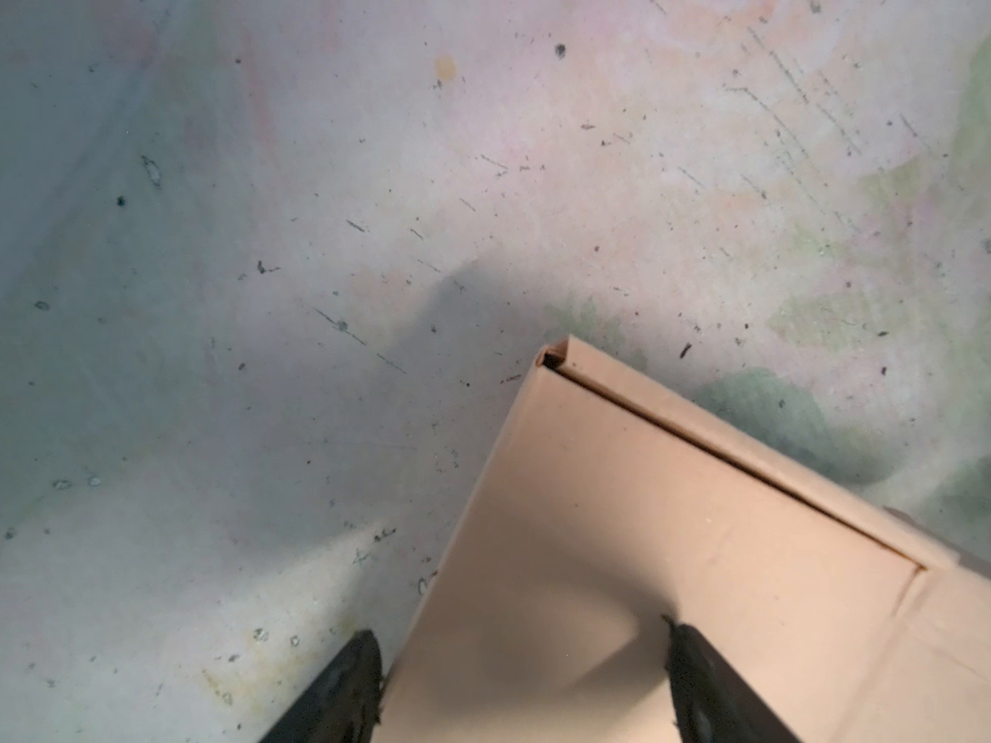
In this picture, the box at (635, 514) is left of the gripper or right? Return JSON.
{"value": "right"}
